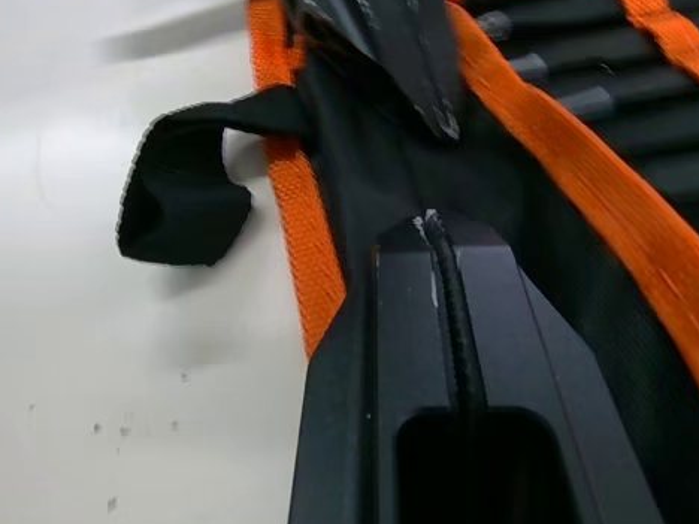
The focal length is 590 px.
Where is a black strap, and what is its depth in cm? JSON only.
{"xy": [185, 212], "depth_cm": 10.4}
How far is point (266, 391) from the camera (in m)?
0.09
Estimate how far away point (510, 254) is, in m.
0.08
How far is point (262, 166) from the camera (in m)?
0.12
